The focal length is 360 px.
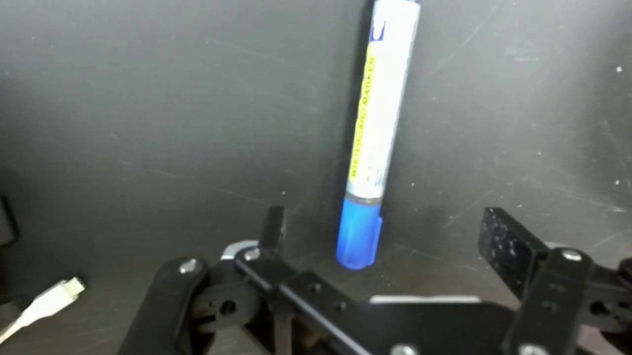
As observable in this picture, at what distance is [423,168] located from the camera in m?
0.182

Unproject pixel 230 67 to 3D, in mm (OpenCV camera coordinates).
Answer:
(-38, -49, 160)

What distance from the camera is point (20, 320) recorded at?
0.179 meters

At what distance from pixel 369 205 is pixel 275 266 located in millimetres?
68

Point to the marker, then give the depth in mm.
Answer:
(380, 109), 151 mm

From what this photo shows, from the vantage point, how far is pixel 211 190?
0.579 ft

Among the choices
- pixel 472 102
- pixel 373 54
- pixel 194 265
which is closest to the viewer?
pixel 194 265

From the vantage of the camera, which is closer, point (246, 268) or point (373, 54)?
point (246, 268)

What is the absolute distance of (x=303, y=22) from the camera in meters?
0.156

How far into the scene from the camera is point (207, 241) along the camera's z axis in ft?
0.606

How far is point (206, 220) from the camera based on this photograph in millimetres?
181

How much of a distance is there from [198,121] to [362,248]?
9.7cm

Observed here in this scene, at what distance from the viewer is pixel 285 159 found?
0.573ft

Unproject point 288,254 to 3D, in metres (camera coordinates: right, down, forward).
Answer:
(-0.016, 0.040, 0.191)

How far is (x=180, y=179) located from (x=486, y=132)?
0.151 metres

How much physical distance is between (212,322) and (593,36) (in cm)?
20.3

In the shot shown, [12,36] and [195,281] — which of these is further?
[12,36]

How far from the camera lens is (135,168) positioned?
170mm
